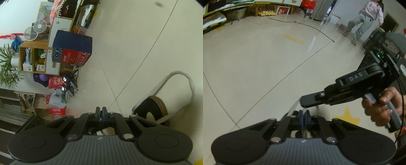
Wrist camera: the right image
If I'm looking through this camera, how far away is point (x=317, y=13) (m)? Around 1.58 meters
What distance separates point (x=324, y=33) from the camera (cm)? Around 111 centimeters
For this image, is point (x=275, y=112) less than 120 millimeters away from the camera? No
